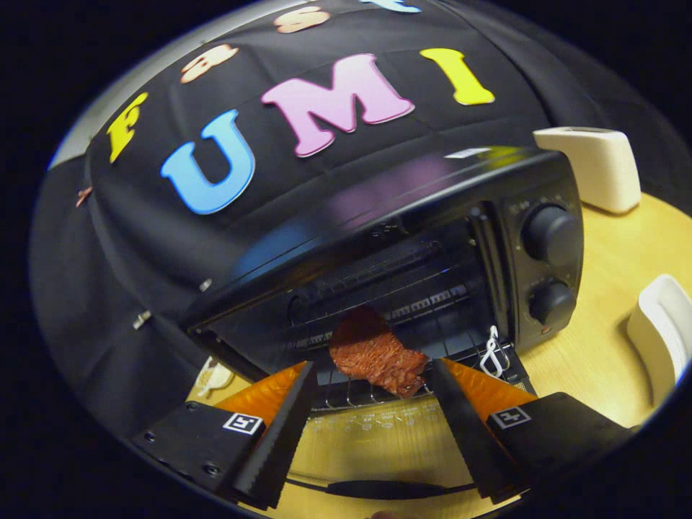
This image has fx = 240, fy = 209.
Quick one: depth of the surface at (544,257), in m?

Somewhere near 0.096 m.

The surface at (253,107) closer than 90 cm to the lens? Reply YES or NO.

YES

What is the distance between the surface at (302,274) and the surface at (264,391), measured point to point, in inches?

Looks like 2.9 in.

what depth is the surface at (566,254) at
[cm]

9.1 cm.

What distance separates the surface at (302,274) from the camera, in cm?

It's roughly 11.8 cm from the lens.

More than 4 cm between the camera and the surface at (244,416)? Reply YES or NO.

YES

